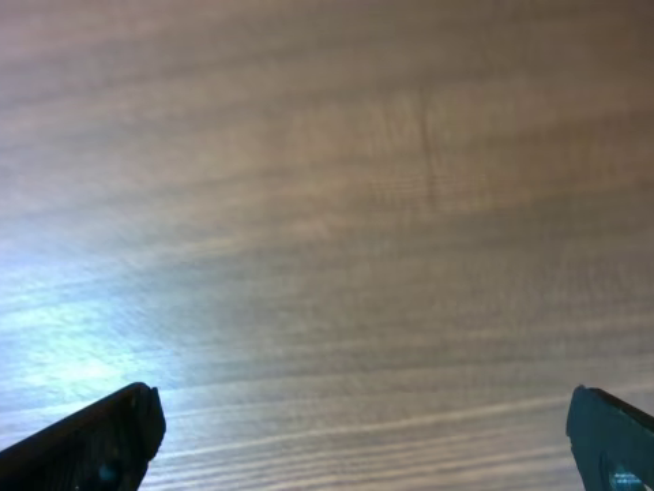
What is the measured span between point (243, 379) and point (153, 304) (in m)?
0.080

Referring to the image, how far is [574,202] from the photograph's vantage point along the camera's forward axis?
0.272 m

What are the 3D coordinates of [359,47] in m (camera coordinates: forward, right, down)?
(0.337, 0.025, -0.152)

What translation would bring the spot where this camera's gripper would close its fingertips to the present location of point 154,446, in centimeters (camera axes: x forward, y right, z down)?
(0.4, -4.5, 0.9)

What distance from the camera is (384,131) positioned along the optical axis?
1.019 feet

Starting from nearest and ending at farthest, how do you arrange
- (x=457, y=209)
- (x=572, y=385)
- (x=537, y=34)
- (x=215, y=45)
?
1. (x=572, y=385)
2. (x=457, y=209)
3. (x=537, y=34)
4. (x=215, y=45)

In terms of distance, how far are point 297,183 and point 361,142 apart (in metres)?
0.054

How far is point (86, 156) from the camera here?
34.5 centimetres

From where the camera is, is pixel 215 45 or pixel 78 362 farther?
pixel 215 45

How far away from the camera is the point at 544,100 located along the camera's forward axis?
0.298 meters

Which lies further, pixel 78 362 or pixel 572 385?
pixel 78 362

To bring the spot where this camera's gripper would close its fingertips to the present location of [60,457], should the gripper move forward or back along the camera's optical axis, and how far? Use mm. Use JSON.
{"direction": "back", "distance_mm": 25}

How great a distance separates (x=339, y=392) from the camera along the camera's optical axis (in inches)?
10.28

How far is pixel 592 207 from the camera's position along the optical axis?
0.883ft

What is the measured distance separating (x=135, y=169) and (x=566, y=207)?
11.85 inches

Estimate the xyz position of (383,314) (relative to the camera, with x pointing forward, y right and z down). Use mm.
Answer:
(271, 35, 42)

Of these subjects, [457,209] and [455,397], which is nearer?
[455,397]

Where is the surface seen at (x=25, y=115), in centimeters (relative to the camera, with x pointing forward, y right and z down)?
(36.8, -23.7, -10.3)

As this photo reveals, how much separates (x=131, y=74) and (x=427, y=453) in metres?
0.351

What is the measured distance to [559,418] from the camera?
236 mm

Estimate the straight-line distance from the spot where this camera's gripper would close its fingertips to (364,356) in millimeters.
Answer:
174

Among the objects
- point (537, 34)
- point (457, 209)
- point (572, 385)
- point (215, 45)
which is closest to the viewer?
point (572, 385)

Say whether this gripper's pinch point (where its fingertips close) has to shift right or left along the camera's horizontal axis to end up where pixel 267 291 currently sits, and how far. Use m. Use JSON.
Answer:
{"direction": "left", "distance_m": 0.045}

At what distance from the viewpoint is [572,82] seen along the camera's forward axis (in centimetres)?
29.9

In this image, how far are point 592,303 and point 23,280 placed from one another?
37.3 cm

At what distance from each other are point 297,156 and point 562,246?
186 mm

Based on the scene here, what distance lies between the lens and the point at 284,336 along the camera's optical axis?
27.7cm
